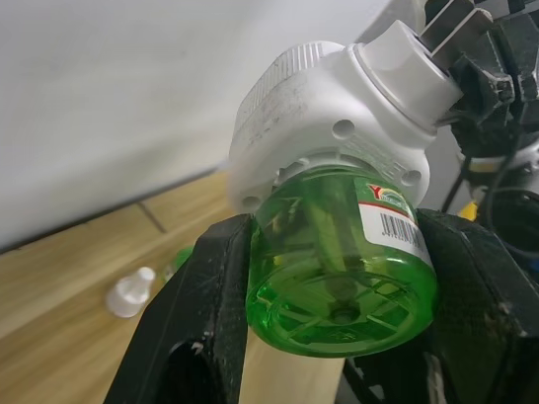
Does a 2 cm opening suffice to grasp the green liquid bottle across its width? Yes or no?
No

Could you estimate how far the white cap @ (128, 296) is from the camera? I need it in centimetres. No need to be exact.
32

